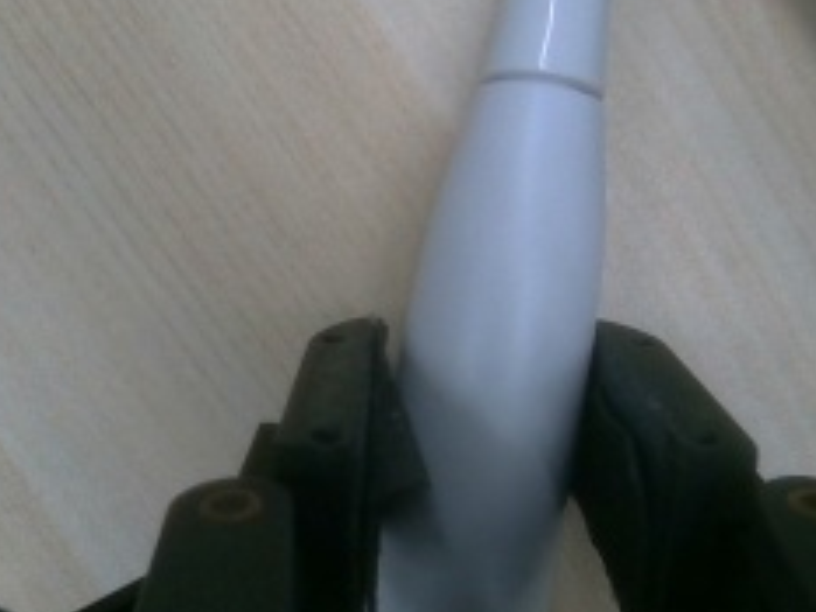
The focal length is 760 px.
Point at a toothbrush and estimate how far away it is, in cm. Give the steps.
Position in the image: (499, 333)
Opposite edges: (407, 317), (590, 347)
Span in pixels = √((590 - 407)² + (347 - 317)²) = 185 px
Physical span ≈ 2.1 cm
Distance from the camera = focal length × physical span / span in pixels = 760 × 2.1 / 185 = 8.6 cm
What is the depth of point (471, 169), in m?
0.08
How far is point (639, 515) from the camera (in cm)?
7.5
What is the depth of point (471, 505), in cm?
8.4
